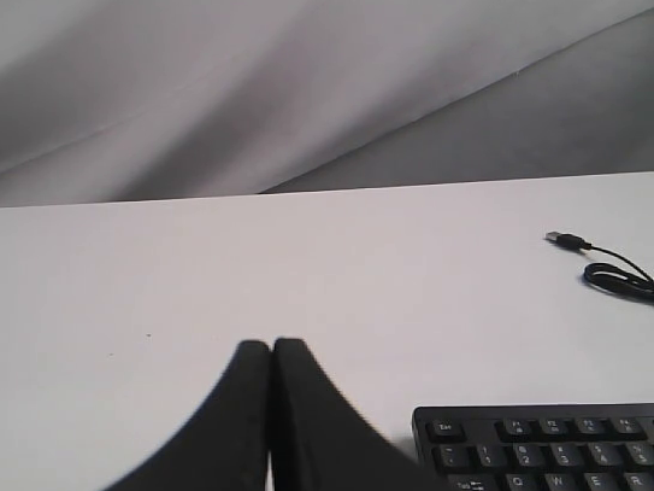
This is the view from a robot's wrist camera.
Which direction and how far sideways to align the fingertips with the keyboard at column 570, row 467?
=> My estimate is 6.1 inches right.
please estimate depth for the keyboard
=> Around 12.2 inches.
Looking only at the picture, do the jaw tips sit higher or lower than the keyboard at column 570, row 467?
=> In the picture, the jaw tips appear higher than the keyboard at column 570, row 467.
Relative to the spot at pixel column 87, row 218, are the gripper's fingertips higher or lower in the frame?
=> In the frame, the gripper's fingertips appear lower than the spot at pixel column 87, row 218.
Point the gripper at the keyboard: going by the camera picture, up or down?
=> Go down.
